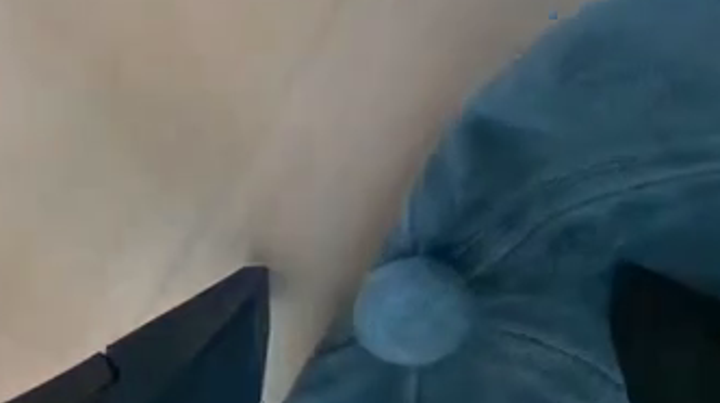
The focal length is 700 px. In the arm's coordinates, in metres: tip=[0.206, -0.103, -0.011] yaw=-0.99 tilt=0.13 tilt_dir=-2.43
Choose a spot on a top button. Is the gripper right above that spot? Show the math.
Top button: at (413, 310)
Spot straight below the gripper: (420, 295)
Error right in the image ≈ -0.003 m
Error up in the image ≈ 0.009 m (as if seen from straight overhead; perspective puts the point's pixel below the landing spot)
Image right, in the arm's axes = (cos(yaw), sin(yaw)) = (cos(-0.99), sin(-0.99)) = (0.549, -0.836)
Image up, in the arm's axes = (-sin(yaw), cos(yaw)) = (0.836, 0.549)
Move = error right * image right + error up * image up = -0.003 * (0.549, -0.836) + 0.009 * (0.836, 0.549) = (0.006, 0.007) m
New position = tip + move = (0.206, -0.103) + (0.006, 0.007) = (0.212, -0.096) m
Length of the move = sqrt(0.006^2 + 0.007^2) = 0.009 m
Lined up (within 0.02 m)? 0.009 < 0.02, so yes
